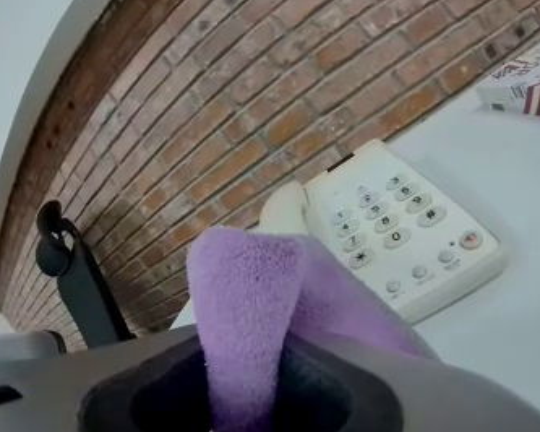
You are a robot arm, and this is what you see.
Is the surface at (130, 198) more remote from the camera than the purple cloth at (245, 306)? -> yes
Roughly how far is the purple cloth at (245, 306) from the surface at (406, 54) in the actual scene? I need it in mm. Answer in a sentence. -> The actual distance between the purple cloth at (245, 306) and the surface at (406, 54) is close to 558 mm.
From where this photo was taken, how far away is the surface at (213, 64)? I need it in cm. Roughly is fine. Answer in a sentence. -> In camera coordinates, the surface at (213, 64) has a depth of 47 cm.
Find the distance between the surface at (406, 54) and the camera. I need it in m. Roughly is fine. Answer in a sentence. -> Relative to the camera, the surface at (406, 54) sits at a depth of 0.41 m.
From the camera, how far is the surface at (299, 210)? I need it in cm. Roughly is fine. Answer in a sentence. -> Measured from the camera, the surface at (299, 210) is 23 cm away.
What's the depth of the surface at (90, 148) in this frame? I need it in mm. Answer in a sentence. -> The camera sees the surface at (90, 148) at a depth of 608 mm.
